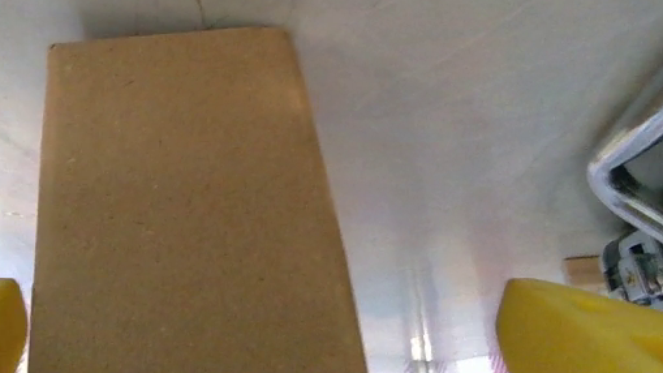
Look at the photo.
<question>Which image half, right or left, should the arm drop a lid in so it is on the other side from the part of the box located at column 193, row 300?
A. left B. right</question>
<answer>B. right</answer>
<question>To blur out the metal handle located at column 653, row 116 for privacy, which half of the image can stay sharp, right or left?
A. right B. left</question>
<answer>B. left</answer>
